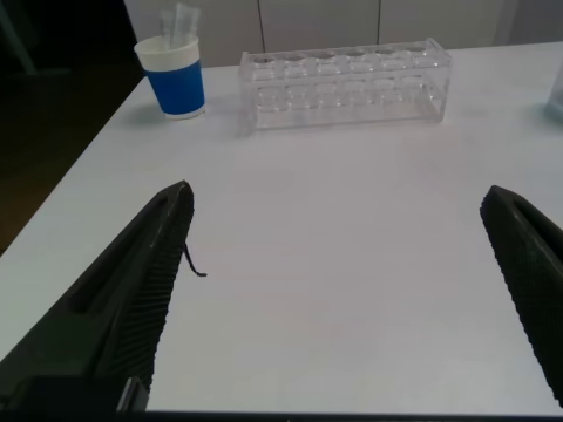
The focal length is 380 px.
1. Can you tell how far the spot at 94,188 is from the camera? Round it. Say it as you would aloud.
Forty-one centimetres
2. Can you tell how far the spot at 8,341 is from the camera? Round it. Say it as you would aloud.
Twenty-seven centimetres
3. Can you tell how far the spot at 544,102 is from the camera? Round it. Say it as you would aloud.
Forty-six centimetres
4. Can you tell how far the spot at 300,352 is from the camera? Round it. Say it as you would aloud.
Twenty-four centimetres
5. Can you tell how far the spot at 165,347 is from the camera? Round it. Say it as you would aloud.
Twenty-six centimetres
